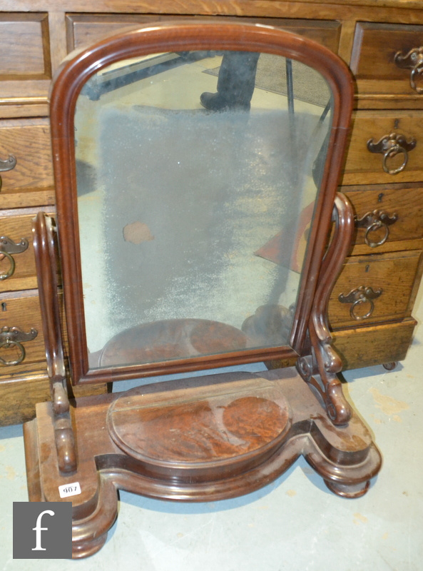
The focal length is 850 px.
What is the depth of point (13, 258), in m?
1.416
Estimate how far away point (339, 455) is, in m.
1.511
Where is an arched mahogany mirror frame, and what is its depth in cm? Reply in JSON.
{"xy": [68, 174], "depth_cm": 129.5}
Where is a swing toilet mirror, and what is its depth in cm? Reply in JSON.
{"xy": [195, 270], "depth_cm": 149.8}
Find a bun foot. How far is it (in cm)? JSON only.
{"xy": [348, 488], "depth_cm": 153.7}
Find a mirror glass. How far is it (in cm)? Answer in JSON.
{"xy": [195, 201], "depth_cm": 142.6}
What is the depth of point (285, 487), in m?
1.557
